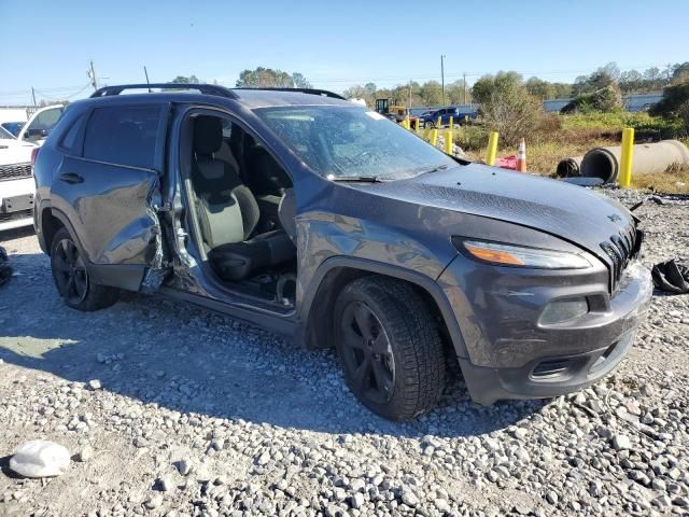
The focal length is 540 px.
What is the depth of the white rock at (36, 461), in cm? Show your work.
Edge pixels: (9, 459), (70, 459)
Real size ≈ 30.5 cm
Size in the image = 70 − 9 = 61 px
Distance = focal length × real size ÷ size in the image = 540 × 30.5 ÷ 61 = 270.0 cm
